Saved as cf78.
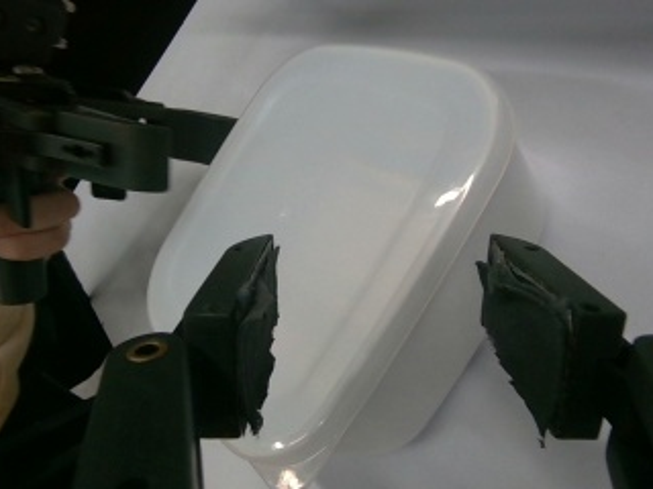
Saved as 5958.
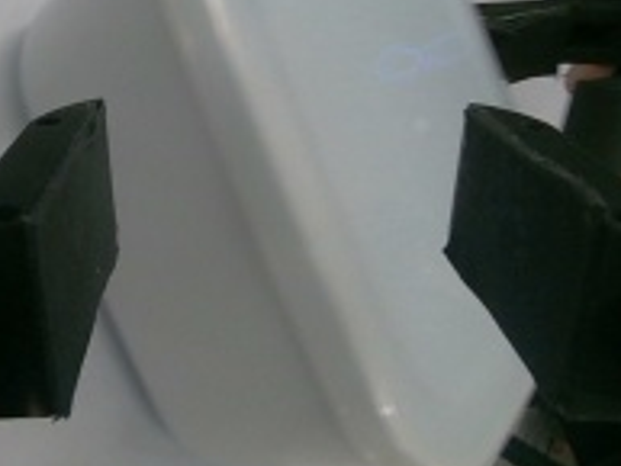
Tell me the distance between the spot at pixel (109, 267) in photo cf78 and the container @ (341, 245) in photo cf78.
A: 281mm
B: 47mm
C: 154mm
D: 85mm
A

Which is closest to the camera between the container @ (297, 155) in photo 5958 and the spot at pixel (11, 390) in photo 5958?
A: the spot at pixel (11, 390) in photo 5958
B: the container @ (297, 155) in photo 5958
A

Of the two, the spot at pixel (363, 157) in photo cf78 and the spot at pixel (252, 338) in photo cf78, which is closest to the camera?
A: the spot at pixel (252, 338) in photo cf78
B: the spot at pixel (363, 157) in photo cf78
A

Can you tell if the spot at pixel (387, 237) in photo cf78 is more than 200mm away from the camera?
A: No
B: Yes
A

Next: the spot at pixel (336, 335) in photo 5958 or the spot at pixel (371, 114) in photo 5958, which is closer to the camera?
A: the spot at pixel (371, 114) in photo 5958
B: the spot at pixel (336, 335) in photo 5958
B

